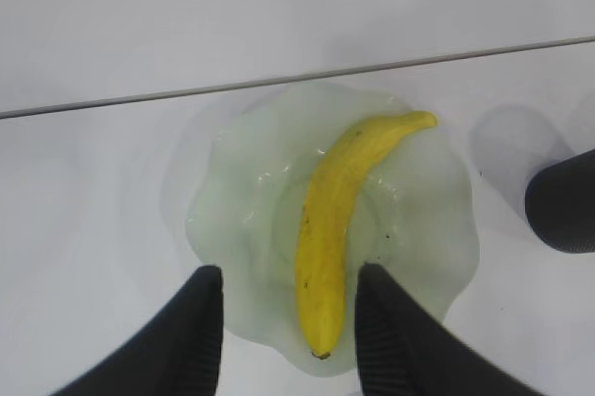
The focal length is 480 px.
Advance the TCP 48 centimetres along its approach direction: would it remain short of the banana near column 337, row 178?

no

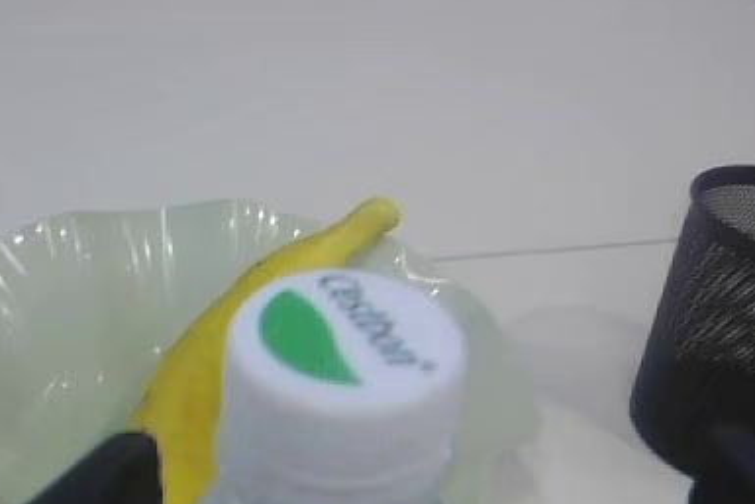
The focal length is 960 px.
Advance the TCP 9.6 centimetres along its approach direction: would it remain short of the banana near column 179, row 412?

yes

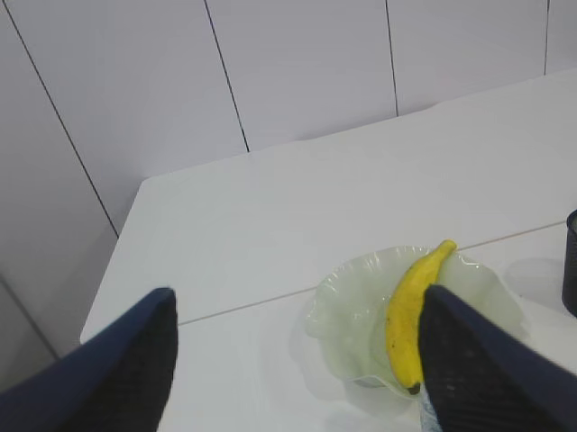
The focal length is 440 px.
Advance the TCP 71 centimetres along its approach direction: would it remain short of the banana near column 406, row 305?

no

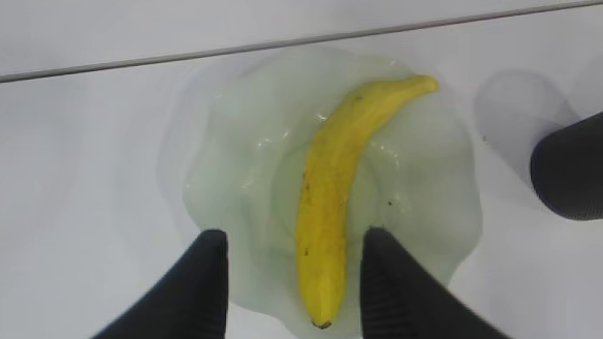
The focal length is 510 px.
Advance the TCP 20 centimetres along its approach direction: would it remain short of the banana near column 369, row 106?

yes

